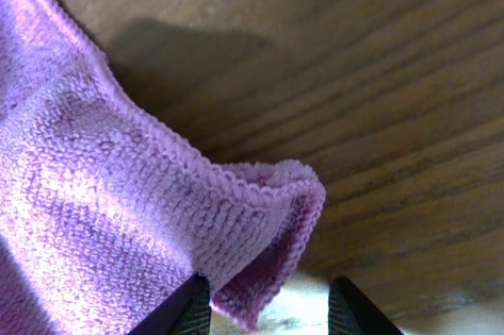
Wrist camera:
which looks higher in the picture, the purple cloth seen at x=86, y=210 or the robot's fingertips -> In the picture, the purple cloth seen at x=86, y=210 appears higher than the robot's fingertips.
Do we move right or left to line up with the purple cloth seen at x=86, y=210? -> Left, no doubt.
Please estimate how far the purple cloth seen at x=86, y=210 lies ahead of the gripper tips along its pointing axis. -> 2 cm forward.
